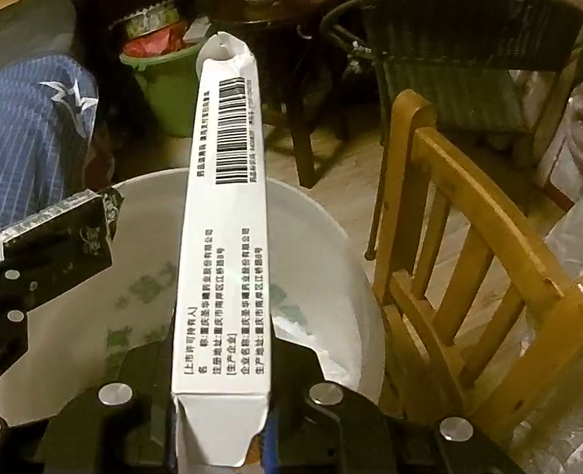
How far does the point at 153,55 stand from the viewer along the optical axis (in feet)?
3.582

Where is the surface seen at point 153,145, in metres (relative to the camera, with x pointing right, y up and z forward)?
(-0.435, 0.291, 1.298)

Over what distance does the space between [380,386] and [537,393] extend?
13.6 cm

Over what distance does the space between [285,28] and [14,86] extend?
0.604 meters

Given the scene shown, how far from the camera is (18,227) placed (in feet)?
0.589

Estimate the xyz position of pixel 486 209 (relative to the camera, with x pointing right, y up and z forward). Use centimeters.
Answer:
(13.9, 1.7, 28.3)

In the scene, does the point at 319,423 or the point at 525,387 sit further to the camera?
the point at 525,387

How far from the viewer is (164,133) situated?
4.344 feet

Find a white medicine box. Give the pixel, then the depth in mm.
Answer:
(221, 228), 105 mm

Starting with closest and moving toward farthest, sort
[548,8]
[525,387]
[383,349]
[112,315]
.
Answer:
[383,349] → [525,387] → [112,315] → [548,8]

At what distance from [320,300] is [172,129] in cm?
110.7

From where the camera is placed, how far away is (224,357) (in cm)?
8.5

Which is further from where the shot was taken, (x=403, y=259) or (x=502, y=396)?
(x=403, y=259)

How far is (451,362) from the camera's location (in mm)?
369

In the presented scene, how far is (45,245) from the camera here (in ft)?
0.615

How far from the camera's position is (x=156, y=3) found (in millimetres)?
1109

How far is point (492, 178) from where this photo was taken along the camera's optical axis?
1.036m

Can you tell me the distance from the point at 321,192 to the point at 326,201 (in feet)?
0.111
